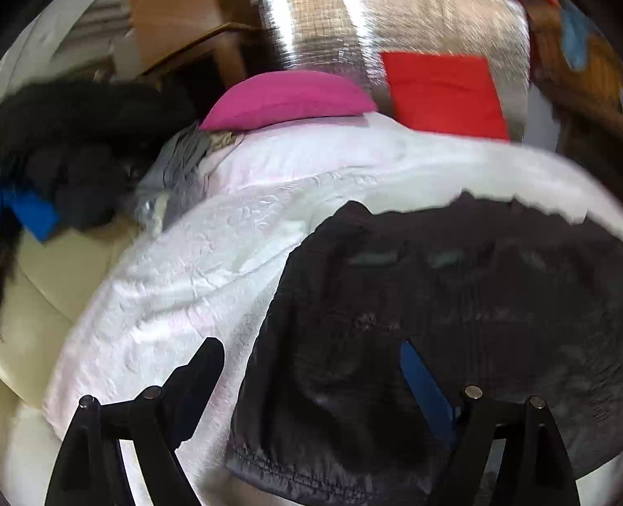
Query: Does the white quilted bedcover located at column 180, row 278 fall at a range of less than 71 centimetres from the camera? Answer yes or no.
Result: yes
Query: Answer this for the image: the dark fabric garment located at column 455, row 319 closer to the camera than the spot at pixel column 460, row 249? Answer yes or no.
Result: yes
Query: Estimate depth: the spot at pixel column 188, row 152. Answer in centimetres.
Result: 50.0 centimetres
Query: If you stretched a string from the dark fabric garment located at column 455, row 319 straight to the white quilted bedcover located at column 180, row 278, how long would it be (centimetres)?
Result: 33.1 centimetres
